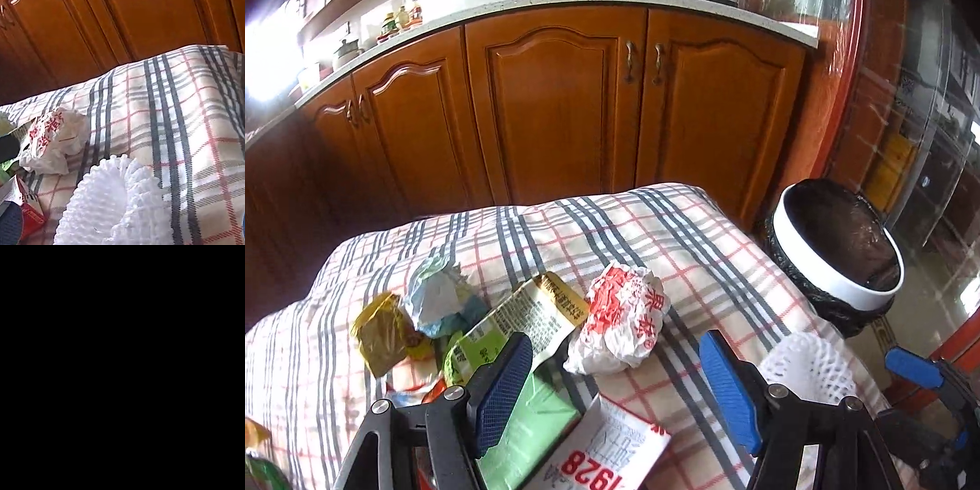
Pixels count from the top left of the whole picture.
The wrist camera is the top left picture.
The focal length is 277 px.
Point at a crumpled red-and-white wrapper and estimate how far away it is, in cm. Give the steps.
Pixel: (54, 141)
Endpoints: (41, 174), (69, 109)
Span in pixels = √((69 - 41)² + (174 - 109)²) = 71 px
Actual span ≈ 7.0 cm
Distance = focal length · actual span / span in pixels = 277 · 7.0 / 71 = 27.3 cm
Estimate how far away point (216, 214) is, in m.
0.167
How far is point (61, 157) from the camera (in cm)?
25.7
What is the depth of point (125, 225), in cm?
12.9
